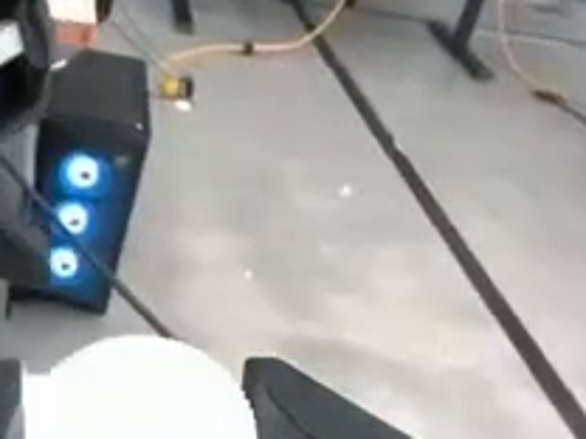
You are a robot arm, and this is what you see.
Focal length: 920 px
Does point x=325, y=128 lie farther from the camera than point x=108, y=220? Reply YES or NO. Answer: YES
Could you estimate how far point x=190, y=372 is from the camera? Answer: 0.3 feet
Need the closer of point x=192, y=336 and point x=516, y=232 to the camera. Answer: point x=192, y=336
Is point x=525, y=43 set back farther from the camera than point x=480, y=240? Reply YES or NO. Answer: YES
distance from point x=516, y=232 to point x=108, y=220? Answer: 4.7 feet
